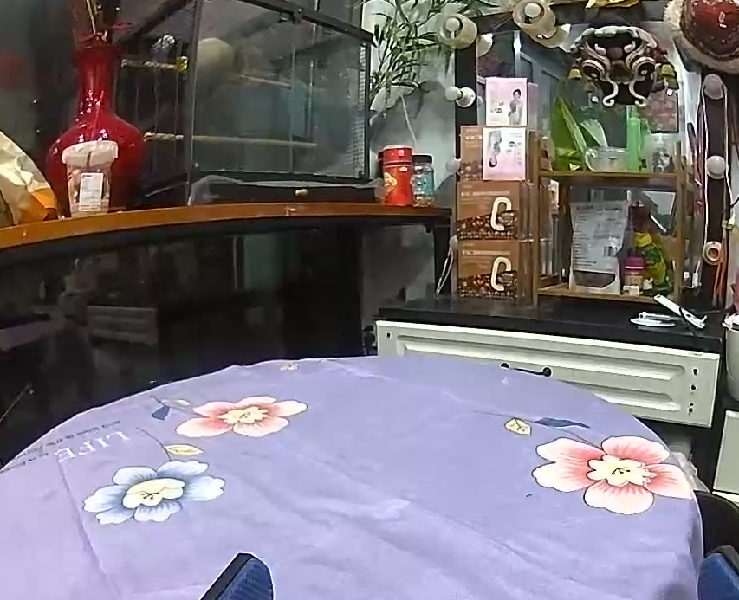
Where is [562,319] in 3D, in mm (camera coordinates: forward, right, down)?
(1040, 393, 35)

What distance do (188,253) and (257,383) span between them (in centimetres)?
161.6

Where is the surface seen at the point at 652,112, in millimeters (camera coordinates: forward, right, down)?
(1136, 664, -502)

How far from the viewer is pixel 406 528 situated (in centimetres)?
36.3

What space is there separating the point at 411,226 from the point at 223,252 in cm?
93.9

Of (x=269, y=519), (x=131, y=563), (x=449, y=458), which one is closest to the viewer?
(x=131, y=563)

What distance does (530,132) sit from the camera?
127.9cm

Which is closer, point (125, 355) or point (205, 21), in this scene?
point (205, 21)

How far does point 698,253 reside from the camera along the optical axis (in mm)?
1097

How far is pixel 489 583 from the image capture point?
0.28 m

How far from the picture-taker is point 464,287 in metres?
1.43

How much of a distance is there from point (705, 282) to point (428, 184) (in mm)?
787

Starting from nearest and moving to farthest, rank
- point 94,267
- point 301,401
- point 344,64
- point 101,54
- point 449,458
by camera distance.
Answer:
point 449,458, point 301,401, point 101,54, point 344,64, point 94,267

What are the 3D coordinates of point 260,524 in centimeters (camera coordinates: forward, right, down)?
(38.2, -9.1, 16.8)

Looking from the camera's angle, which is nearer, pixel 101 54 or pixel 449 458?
pixel 449 458

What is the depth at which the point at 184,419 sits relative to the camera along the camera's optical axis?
64.4 centimetres

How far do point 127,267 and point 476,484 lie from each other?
7.621 feet

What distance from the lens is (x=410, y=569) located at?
0.31 m

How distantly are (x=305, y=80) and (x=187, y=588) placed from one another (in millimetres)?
1529

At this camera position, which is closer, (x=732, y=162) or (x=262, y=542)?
(x=262, y=542)

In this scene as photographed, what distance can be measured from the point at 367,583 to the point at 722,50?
4.128ft

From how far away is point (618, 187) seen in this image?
1131mm

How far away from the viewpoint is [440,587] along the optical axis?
28.9cm
